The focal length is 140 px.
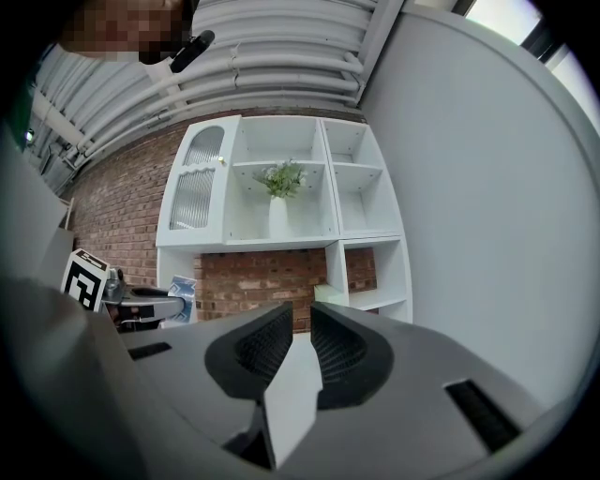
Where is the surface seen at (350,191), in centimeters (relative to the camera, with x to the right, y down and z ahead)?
(29.1, -27.2, 80.5)

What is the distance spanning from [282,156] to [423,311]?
1313 mm

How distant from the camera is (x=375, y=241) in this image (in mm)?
511

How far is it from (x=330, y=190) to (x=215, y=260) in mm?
709

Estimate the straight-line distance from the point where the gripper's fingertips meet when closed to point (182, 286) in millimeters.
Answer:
239

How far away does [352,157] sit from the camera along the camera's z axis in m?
0.859

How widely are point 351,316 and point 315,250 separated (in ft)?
2.378

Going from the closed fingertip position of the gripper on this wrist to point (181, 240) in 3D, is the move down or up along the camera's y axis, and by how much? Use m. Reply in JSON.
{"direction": "up", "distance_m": 0.041}

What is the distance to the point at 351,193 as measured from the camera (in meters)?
0.818

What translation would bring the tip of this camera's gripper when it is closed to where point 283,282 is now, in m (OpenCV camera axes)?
(-0.091, 0.196, 0.644)

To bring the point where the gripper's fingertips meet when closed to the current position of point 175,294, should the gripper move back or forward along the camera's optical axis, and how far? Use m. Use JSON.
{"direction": "forward", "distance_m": 0.085}

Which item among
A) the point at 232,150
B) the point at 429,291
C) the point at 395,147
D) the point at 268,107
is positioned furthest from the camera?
the point at 268,107

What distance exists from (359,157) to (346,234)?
1.948 feet

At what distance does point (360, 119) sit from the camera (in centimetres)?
112.4

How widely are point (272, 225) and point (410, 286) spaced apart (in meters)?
0.619

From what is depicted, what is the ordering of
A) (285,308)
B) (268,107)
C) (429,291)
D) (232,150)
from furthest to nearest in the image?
(268,107)
(429,291)
(232,150)
(285,308)

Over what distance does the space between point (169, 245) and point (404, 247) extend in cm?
92.2

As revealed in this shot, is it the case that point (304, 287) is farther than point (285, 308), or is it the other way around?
point (304, 287)

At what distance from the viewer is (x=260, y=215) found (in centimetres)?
73.9

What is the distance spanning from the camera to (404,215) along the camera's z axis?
85.2 centimetres

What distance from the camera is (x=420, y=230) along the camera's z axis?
71.9 cm

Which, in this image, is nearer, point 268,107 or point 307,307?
point 307,307

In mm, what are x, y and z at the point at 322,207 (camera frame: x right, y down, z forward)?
(98, -134, 635)

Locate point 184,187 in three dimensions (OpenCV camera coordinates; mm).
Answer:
(-480, -201, 467)

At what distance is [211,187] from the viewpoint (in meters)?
0.471

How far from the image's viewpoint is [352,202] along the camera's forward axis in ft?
2.652

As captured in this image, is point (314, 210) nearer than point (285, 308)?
No
